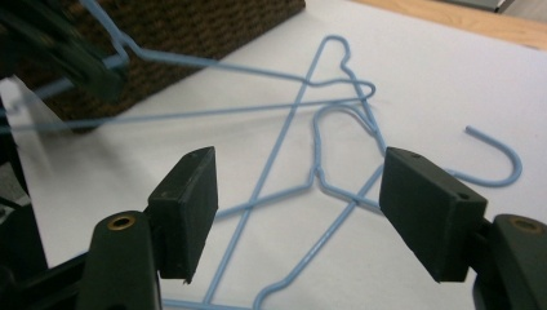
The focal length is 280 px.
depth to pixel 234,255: 0.215 m
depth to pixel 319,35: 0.391 m
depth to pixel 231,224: 0.232 m
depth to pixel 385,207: 0.108 m
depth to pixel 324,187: 0.239 m
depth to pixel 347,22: 0.401 m
